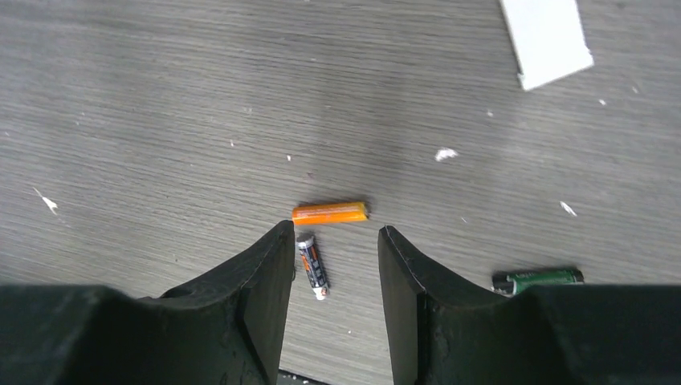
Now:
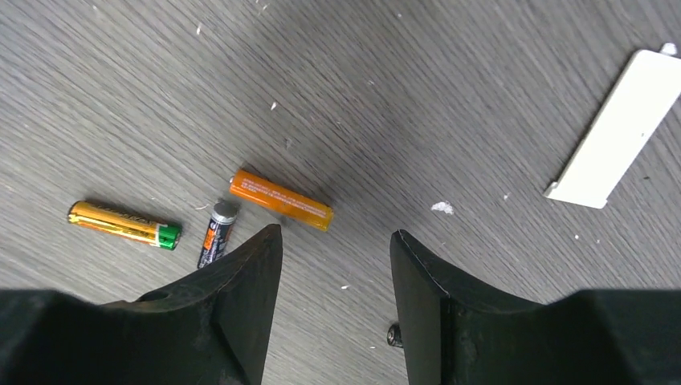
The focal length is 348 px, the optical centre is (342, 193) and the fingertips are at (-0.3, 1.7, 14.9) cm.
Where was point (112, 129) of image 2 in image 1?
[228, 222]
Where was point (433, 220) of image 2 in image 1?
[446, 168]
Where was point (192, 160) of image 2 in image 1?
[271, 217]
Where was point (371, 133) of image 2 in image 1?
[353, 136]
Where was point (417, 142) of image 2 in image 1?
[385, 121]
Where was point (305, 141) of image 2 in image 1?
[320, 167]
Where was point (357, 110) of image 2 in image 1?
[333, 128]
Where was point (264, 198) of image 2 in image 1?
[314, 217]
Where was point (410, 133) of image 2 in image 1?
[375, 119]
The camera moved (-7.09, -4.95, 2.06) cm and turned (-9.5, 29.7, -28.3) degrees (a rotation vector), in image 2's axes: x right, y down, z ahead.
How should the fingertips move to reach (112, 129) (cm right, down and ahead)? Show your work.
Same point in image 1: (228, 222)
Lens distortion: small
With the camera's turn undone = (228, 222) rotated by (9.5, -29.7, 28.3) degrees = (-21, 25)
Parallax in x = -21 - 112 = -133 px
Pixels from centre = -21 - 342 = -363 px
Depth = (focal length * move right - pixels from centre * move ahead) / parallax = (348 * (-7.09) - (-363) * 2.06) / (-133) = (-2467.32 - (-747.78)) / (-133) = -1719.54 / (-133) = 12.9 cm
Right of the camera = (x - centre x) * depth / focal length = (112 - 342) * 12.9 / 348 = -8.5 cm
Down from the camera = (y - centre y) * depth / focal length = (129 - 193) * 12.9 / 348 = -2.4 cm
From the fingertips = (right, down, depth) - fingertips = (-8.5, -2.4, 12.9) - (-0.3, 1.7, 14.9) = (-8.2, -4.1, -2.0) cm
Between the fingers? no
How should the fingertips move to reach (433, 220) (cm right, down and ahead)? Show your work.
Same point in image 1: (446, 168)
Lens distortion: small
With the camera's turn undone = (446, 168) rotated by (9.5, -29.7, 28.3) degrees = (282, 119)
Parallax in x = 282 - 433 = -151 px
Pixels from centre = 282 - 342 = -60 px
Depth = (focal length * move right - pixels from centre * move ahead) / parallax = (348 * (-7.09) - (-60) * 2.06) / (-151) = (-2467.32 - (-123.6)) / (-151) = -2343.72 / (-151) = 15.5 cm
Right of the camera = (x - centre x) * depth / focal length = (433 - 342) * 15.5 / 348 = 4.1 cm
Down from the camera = (y - centre y) * depth / focal length = (220 - 193) * 15.5 / 348 = 1.2 cm
From the fingertips = (right, down, depth) - fingertips = (4.1, 1.2, 15.5) - (-0.3, 1.7, 14.9) = (4.4, -0.5, 0.6) cm
Between the fingers? maybe
